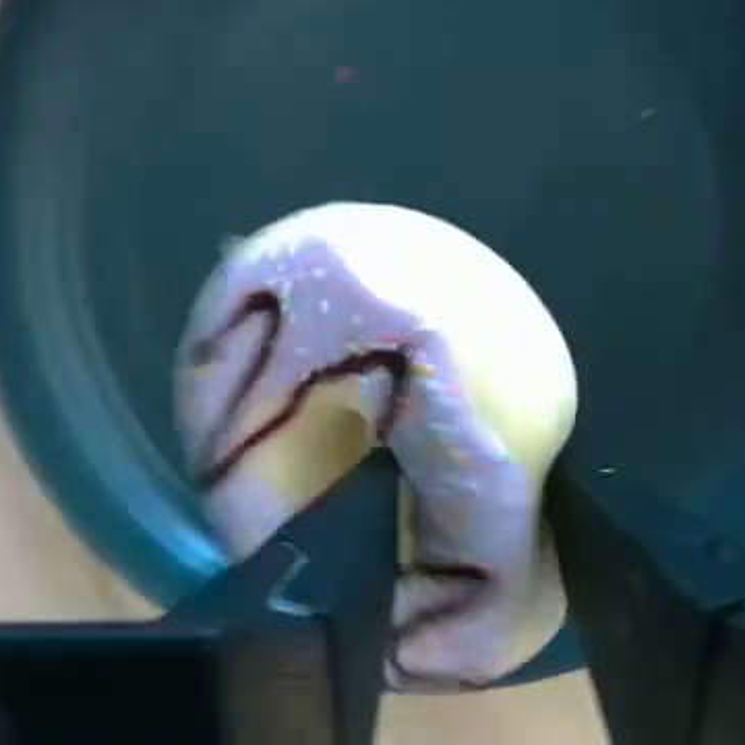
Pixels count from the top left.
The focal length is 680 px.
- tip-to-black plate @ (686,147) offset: 4 cm right, 5 cm up, 5 cm forward
